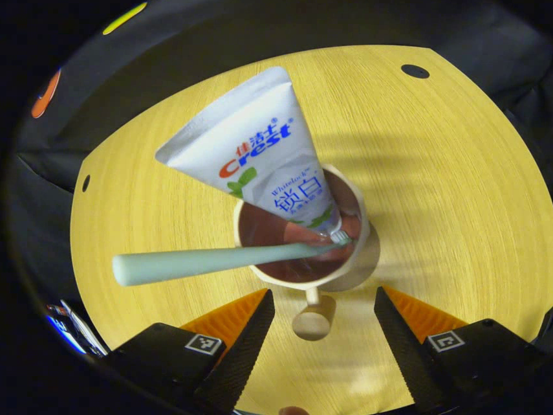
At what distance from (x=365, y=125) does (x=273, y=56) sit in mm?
314

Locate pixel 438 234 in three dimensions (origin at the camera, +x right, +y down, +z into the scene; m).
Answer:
(0.186, 0.036, 0.184)

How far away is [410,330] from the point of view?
7.2cm

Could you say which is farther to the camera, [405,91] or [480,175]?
[405,91]

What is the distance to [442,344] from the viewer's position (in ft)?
0.155

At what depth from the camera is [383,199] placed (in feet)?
0.710

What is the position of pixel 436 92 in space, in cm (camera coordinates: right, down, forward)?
(25.5, -23.1, 22.1)

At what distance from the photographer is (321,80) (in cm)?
29.1

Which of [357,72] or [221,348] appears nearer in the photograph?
[221,348]

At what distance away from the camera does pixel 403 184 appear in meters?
0.213

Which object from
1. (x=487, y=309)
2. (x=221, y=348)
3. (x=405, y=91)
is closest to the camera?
(x=221, y=348)

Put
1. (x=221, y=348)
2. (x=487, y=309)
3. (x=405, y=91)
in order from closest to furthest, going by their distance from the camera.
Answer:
(x=221, y=348), (x=487, y=309), (x=405, y=91)

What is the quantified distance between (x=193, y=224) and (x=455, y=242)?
1.165 feet

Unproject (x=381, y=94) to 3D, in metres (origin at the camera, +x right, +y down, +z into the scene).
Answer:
(0.152, -0.206, 0.250)

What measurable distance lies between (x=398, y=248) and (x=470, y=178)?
0.509 feet

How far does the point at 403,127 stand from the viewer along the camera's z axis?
8.98 inches

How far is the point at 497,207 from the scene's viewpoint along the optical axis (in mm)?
158

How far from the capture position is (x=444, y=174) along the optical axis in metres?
0.197

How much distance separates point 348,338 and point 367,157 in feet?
0.842

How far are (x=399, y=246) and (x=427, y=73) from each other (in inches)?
14.66

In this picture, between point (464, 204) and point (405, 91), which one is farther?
point (405, 91)

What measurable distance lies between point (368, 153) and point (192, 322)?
0.876 ft

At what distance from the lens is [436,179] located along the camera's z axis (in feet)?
0.655
